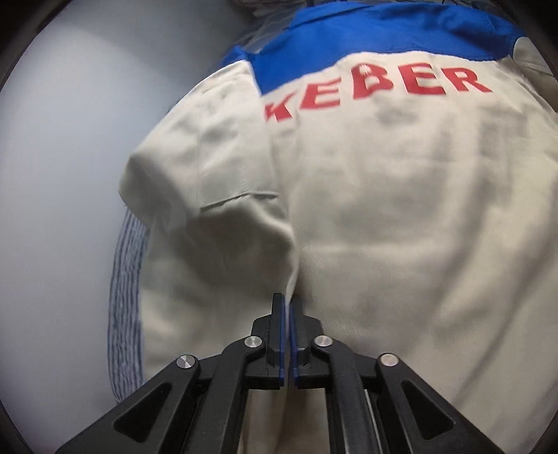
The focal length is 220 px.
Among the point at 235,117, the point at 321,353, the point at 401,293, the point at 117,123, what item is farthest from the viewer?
the point at 117,123

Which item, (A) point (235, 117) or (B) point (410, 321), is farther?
(A) point (235, 117)

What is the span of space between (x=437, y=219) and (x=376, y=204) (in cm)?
4.4

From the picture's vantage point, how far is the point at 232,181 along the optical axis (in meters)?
0.146

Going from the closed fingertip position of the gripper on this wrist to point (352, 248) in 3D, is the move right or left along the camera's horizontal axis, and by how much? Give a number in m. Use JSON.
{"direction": "right", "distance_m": 0.048}

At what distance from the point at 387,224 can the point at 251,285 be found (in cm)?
10.2

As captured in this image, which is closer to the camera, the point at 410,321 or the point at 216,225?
the point at 410,321

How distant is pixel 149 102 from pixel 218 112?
0.397 metres

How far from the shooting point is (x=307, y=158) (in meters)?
0.169

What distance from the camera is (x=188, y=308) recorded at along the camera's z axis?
17.1 cm

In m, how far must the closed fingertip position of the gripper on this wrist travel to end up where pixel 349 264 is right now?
0.049

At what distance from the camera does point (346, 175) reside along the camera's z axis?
0.487 ft

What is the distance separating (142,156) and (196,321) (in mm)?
153

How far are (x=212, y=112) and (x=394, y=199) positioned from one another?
0.565 ft

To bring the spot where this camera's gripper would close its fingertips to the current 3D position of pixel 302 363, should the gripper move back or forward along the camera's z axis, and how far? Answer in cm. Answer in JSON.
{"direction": "back", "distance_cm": 5.6}

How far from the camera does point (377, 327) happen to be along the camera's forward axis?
11.2 centimetres

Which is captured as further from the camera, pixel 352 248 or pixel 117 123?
pixel 117 123

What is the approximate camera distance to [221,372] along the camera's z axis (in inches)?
2.43

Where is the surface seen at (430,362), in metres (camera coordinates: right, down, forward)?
(0.092, 0.076, 0.087)

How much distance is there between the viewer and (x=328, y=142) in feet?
0.543

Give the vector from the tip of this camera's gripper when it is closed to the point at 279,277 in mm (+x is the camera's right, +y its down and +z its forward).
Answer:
(1, -10, 8)

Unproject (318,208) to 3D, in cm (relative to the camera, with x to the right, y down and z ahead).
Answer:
(3.0, -2.0, 15.1)

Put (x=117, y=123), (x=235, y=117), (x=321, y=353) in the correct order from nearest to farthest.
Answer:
(x=321, y=353)
(x=235, y=117)
(x=117, y=123)

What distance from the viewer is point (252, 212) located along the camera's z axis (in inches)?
5.44

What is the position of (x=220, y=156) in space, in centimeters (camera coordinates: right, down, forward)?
(-4.4, -6.3, 15.9)

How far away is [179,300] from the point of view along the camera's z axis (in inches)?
6.82

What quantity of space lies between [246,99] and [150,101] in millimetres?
408
